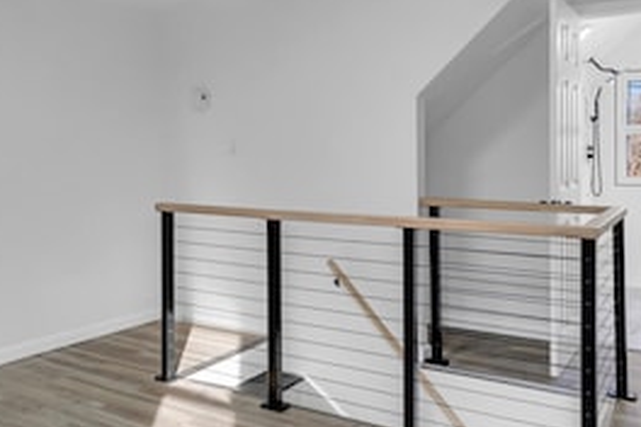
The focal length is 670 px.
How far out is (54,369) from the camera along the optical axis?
3.52 metres

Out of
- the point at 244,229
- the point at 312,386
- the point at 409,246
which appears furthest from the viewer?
the point at 244,229

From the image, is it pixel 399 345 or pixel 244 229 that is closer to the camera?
pixel 399 345

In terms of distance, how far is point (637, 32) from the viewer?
5502 mm

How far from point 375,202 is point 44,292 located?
6.36ft

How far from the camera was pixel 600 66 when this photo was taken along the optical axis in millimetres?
5606

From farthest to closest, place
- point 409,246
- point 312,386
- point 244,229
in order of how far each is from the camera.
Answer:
point 244,229 > point 312,386 > point 409,246

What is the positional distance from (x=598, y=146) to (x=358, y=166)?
3.00m

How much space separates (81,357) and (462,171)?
2586 mm

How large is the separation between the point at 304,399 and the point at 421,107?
155 cm

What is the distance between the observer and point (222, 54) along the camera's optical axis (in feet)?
13.4

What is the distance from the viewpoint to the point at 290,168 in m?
3.88

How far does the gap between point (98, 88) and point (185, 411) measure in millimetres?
2094

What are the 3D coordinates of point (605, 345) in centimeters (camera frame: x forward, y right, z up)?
(326, 132, -60)

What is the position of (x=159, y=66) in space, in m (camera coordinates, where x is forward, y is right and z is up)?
(4.41, -1.10, 1.00)

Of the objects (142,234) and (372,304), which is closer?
(372,304)

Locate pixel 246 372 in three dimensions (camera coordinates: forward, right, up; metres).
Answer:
(3.64, -0.40, -0.82)

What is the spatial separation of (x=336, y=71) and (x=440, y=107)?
2.87ft

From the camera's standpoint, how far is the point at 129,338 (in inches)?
161

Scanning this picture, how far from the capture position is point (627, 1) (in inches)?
144

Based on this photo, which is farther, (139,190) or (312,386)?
(139,190)

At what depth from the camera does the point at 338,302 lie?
381cm

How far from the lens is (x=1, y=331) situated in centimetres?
361
